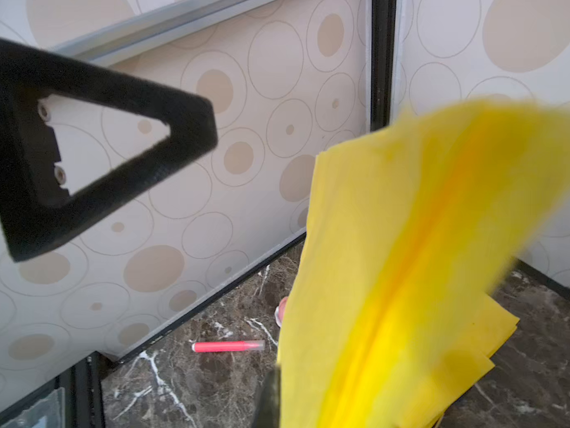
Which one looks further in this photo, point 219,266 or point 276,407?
point 219,266

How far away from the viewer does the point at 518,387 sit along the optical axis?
36.8 centimetres

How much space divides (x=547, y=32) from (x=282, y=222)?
49.8 centimetres

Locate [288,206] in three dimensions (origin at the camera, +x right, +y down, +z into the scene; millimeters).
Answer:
(9, -14, 633)

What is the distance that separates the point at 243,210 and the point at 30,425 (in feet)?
1.646

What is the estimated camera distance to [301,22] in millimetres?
449

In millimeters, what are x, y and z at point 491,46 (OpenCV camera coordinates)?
(295, -222, 406)

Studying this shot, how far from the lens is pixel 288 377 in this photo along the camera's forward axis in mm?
125

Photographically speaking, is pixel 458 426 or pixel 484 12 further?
pixel 484 12

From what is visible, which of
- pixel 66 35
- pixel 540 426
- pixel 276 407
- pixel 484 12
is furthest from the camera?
pixel 484 12

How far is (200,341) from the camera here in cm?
50.3

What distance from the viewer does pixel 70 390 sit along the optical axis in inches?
19.19

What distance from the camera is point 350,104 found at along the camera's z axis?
1.932 feet

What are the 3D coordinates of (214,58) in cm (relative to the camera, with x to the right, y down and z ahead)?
(-10.0, -20.6, 40.3)

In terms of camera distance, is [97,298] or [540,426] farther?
[97,298]

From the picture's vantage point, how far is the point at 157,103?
0.302 feet

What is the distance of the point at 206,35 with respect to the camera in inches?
15.11

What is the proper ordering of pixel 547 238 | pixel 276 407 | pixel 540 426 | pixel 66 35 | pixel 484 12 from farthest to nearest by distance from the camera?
pixel 547 238
pixel 484 12
pixel 540 426
pixel 66 35
pixel 276 407

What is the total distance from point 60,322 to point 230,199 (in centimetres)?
34.8

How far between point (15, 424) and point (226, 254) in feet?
1.463

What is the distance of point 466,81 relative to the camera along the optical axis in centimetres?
45.8

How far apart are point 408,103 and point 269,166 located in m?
0.302

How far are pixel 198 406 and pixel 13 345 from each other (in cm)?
31.5
